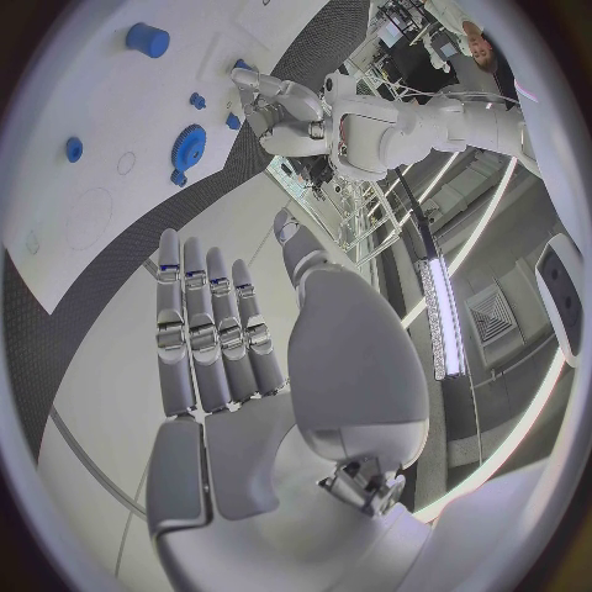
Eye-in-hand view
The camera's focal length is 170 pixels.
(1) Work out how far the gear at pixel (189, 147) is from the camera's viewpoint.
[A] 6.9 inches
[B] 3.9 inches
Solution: [A]
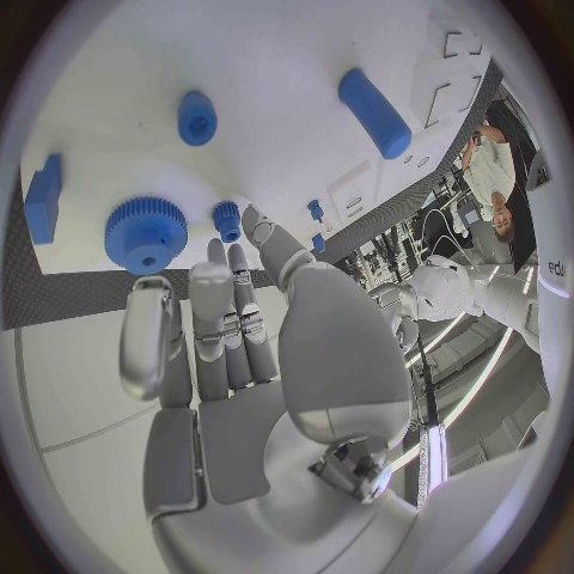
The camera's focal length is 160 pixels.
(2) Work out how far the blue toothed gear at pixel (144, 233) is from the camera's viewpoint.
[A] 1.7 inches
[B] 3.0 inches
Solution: [B]
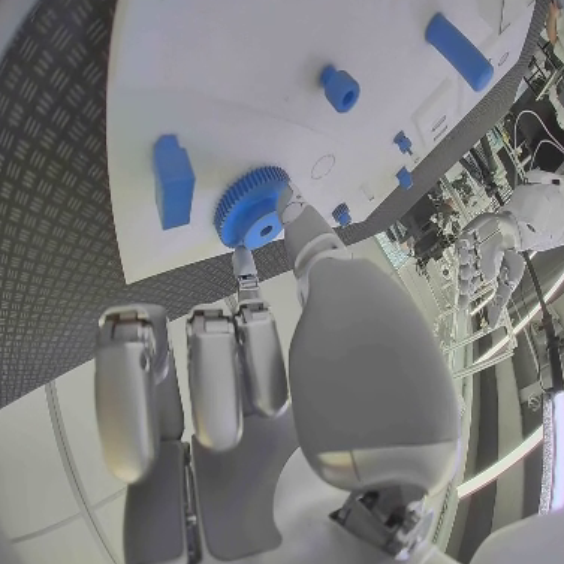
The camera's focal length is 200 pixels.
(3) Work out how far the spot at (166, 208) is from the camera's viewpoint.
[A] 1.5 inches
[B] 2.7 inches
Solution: [B]
